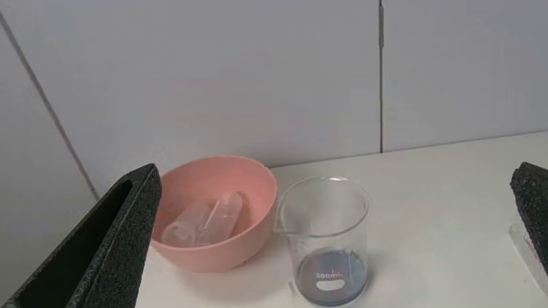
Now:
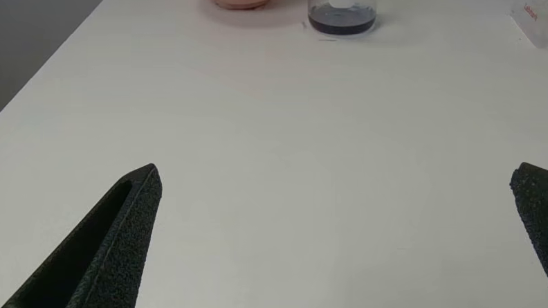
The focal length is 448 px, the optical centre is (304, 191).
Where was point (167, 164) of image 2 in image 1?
out of view
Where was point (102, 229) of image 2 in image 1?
on the gripper
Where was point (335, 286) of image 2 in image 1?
out of view
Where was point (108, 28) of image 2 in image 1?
out of view
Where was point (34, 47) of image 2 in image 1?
[13, 275]
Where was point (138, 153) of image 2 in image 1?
out of view
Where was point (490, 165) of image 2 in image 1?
out of view
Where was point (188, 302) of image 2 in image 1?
out of view
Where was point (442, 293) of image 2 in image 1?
out of view
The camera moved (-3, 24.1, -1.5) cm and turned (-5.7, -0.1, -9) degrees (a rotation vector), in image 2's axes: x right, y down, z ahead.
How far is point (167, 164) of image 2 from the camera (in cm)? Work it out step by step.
In image 1: out of view, so can't triangulate
Estimated depth ≈ 32.8 cm
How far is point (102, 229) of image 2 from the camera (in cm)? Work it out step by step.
In image 1: it moves with the camera, so can't triangulate
Estimated depth ≈ 9.4 cm
